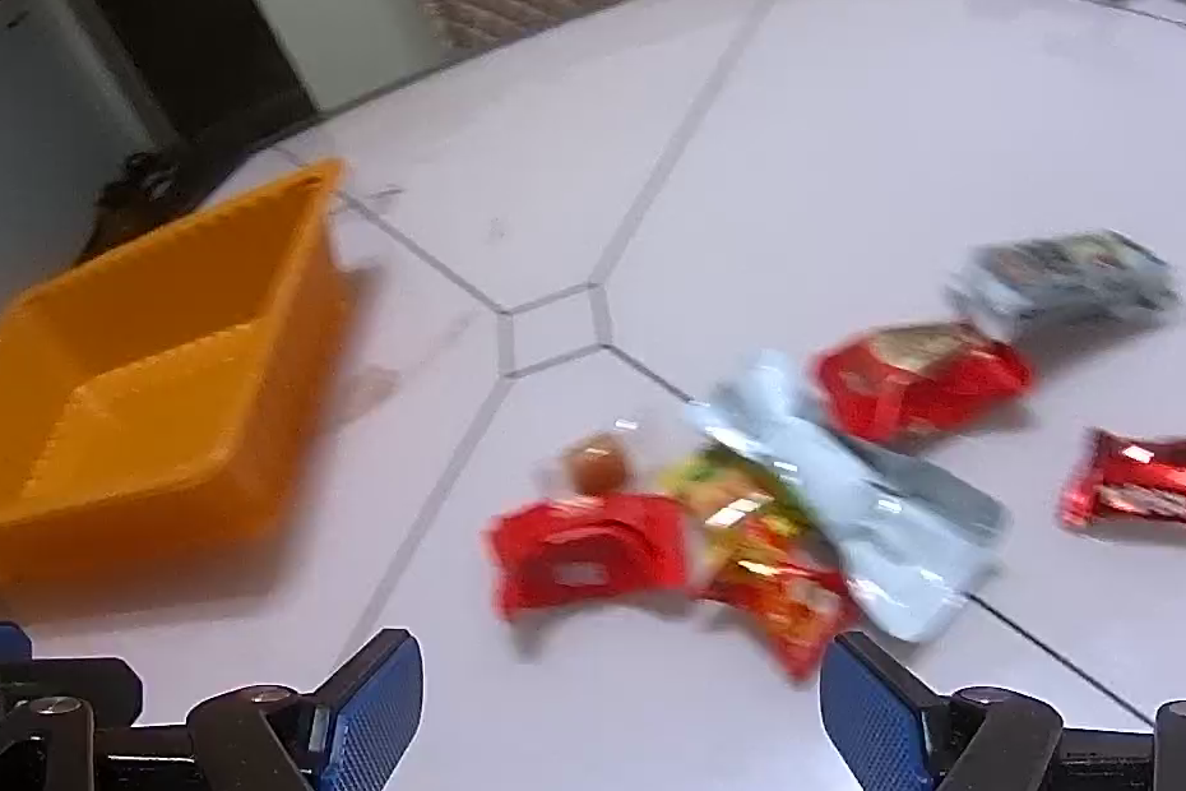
in the frame, does the red-wrapped candy located at 1180,480 sit left or right of the red candy located at 620,542?
=> right
Is the red candy located at 620,542 thinner than 20mm across? Reply YES or NO.
=> NO
Horizontal direction for moving the red-wrapped candy located at 1180,480 to the orange basket located at 138,405? (left/right)
=> left
The orange basket located at 138,405 is fixed. To meet it, should the red candy located at 620,542 go farther from the camera or closer to the camera? Reply with one of those two words.
=> farther
With the orange basket located at 138,405 as the reference, is the red candy located at 620,542 down or up on screen?
=> down
quick depth q: does the red-wrapped candy located at 1180,480 need to go farther from the cam or closer to the cam to get to the orange basket located at 138,405?
=> farther
